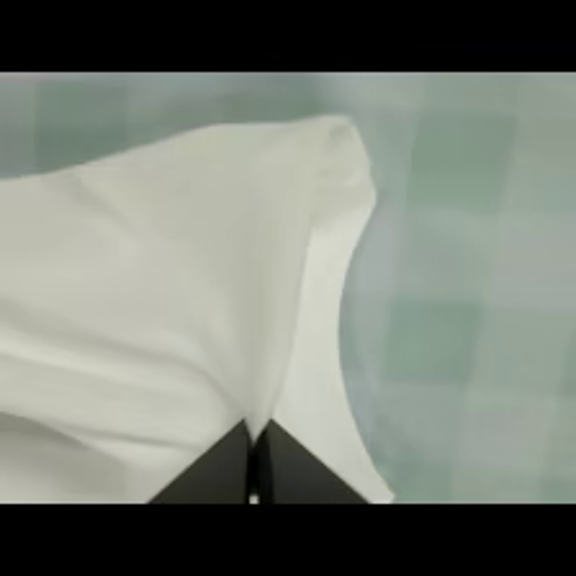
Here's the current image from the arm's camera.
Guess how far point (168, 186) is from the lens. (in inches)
It's 9.7 inches away.
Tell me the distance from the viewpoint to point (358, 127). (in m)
The camera is 0.248 meters from point (358, 127).
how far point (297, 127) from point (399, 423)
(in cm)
approx 14.2 centimeters
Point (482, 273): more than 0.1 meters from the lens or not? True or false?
true
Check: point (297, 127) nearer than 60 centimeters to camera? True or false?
true
